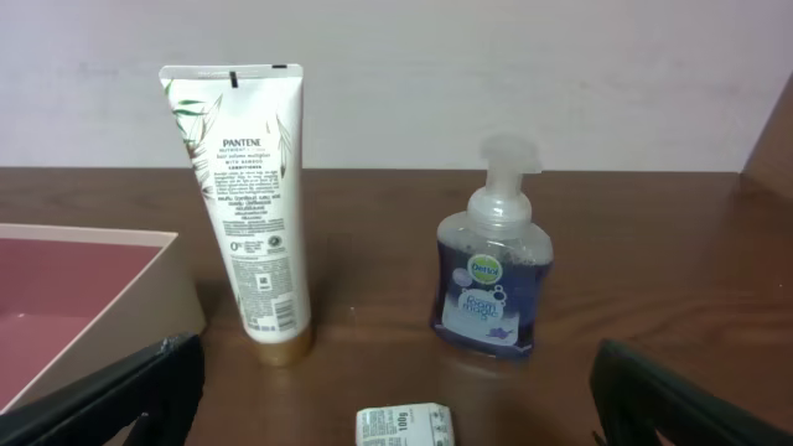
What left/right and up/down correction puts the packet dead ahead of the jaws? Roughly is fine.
right: 0.01 m / down: 0.13 m
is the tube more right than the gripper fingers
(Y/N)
N
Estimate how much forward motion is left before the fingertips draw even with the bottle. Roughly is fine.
0.16 m
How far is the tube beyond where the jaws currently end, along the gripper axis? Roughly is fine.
0.15 m
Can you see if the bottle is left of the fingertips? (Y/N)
N
